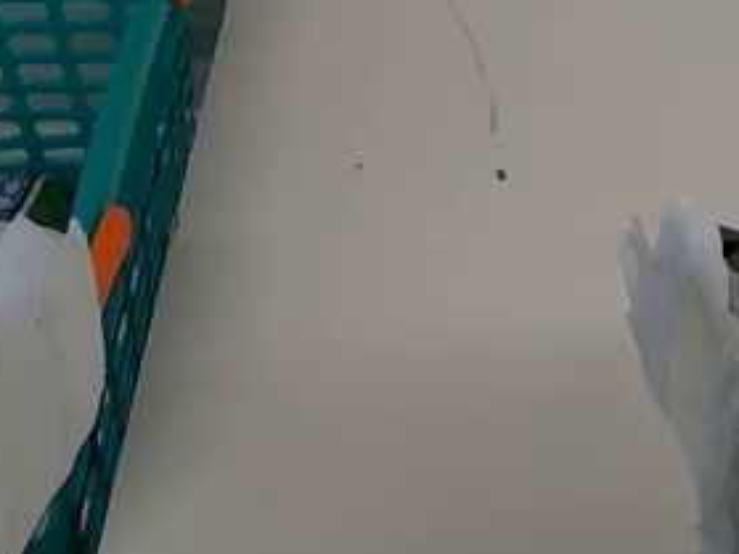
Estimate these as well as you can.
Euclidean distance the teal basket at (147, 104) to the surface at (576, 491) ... 19.9 cm
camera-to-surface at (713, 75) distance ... 45.4 cm
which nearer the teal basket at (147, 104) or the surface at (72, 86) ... the teal basket at (147, 104)
